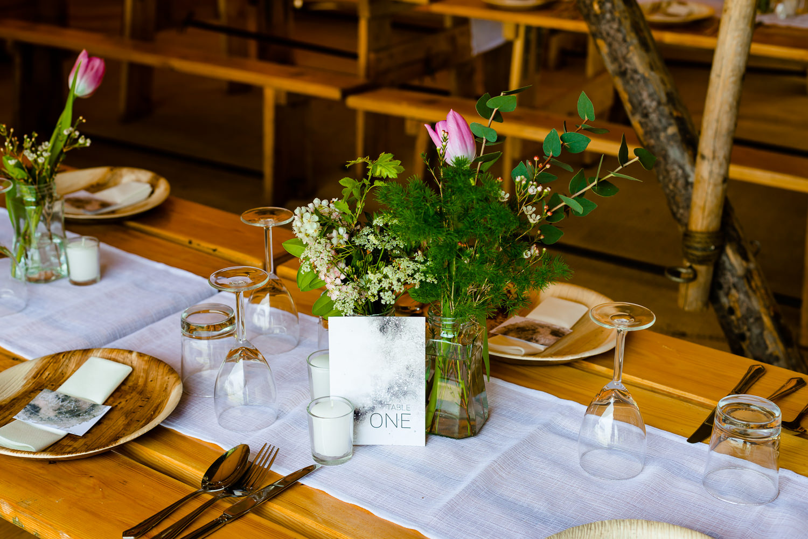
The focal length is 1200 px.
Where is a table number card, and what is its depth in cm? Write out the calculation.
Pixel: (381, 375)
Endpoints: (363, 316), (399, 443)
Size in pixels = √((399 − 363)² + (443 − 316)²) = 132 px
Physical size ≈ 14.5 cm
Distance from the camera = focal length × physical size / size in pixels = 1200 × 14.5 / 132 = 131.8 cm
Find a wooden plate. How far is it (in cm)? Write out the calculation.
Pixel: (573, 341)
Endpoints: (505, 362), (610, 301)
Size in pixels = √((610 − 505)² + (362 − 301)²) = 121 px
Physical size ≈ 15.9 cm
Distance from the camera = focal length × physical size / size in pixels = 1200 × 15.9 / 121 = 157.7 cm
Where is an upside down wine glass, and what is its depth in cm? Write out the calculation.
Pixel: (615, 405)
Endpoints: (608, 477), (623, 303)
Size in pixels = √((623 − 608)² + (477 − 303)²) = 175 px
Physical size ≈ 19.1 cm
Distance from the camera = focal length × physical size / size in pixels = 1200 × 19.1 / 175 = 131.0 cm
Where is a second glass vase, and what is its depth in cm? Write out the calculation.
Pixel: (454, 377)
Endpoints: (451, 317), (457, 437)
Size in pixels = √((457 − 451)² + (437 − 317)²) = 120 px
Physical size ≈ 13.2 cm
Distance from the camera = focal length × physical size / size in pixels = 1200 × 13.2 / 120 = 132.0 cm
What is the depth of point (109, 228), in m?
1.981
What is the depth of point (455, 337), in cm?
130.3
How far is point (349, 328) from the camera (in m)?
1.310
